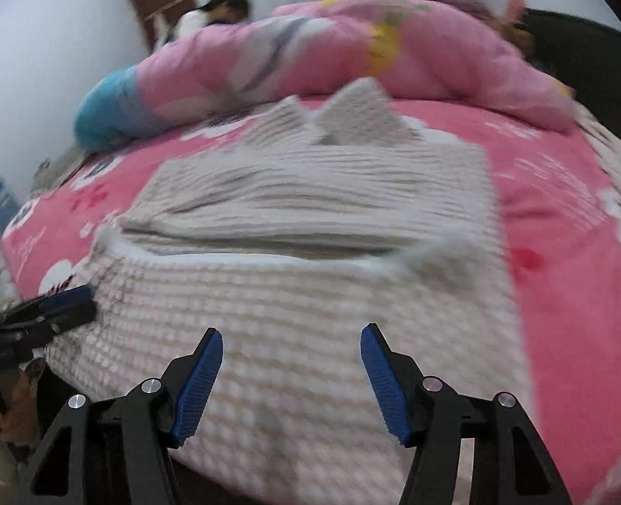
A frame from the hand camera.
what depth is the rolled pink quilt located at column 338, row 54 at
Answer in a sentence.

The distance from the camera to the rolled pink quilt located at column 338, row 54 comes out to 0.489 meters.

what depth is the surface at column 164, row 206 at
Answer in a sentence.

The distance from the camera to the surface at column 164, row 206 comes out to 0.283 meters.

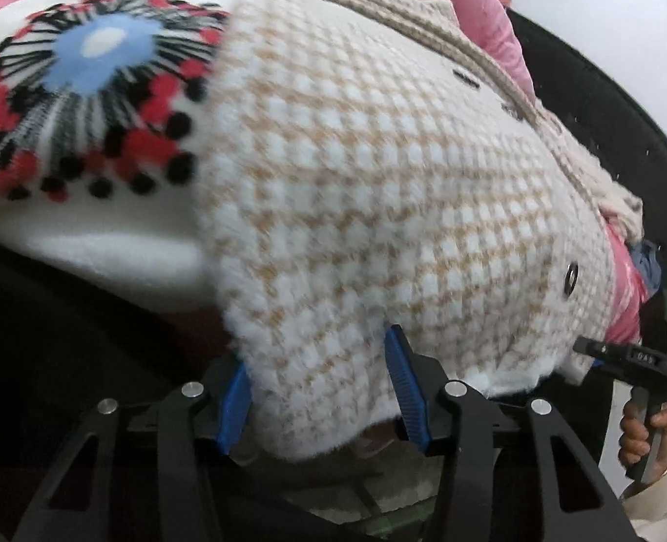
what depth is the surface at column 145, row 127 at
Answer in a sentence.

The distance from the camera to the surface at column 145, row 127 comes out to 0.071 meters.

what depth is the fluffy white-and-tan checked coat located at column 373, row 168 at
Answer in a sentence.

The distance from the camera to the fluffy white-and-tan checked coat located at column 373, row 168 comes out to 0.097 meters.

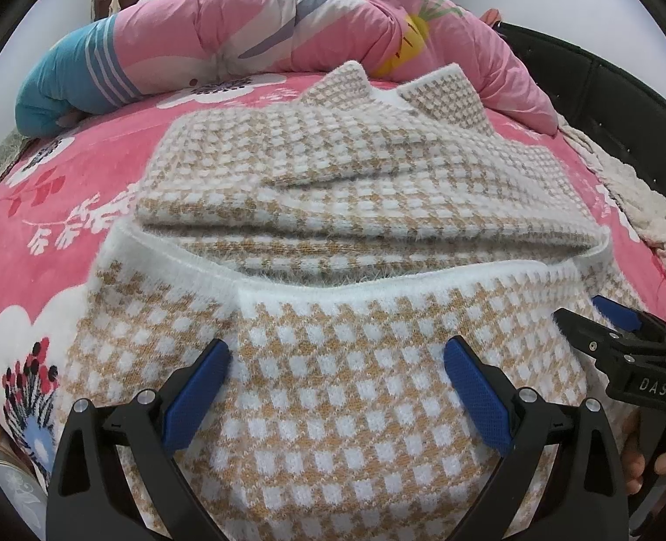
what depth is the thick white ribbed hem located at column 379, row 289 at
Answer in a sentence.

The distance from the camera to the thick white ribbed hem located at column 379, row 289 comes out to 0.115 meters.

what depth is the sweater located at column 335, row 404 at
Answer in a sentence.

The distance from the camera to the sweater located at column 335, row 404 comes out to 0.090 meters.

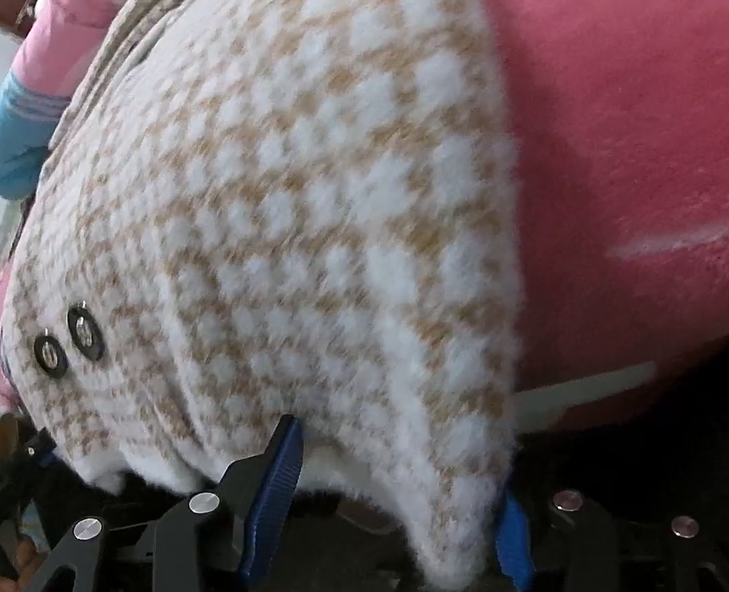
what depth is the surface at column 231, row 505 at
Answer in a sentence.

The distance from the camera to the surface at column 231, row 505 comes out to 0.075 meters.

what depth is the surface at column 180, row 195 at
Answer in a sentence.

The distance from the camera to the surface at column 180, row 195 comes out to 0.108 meters.

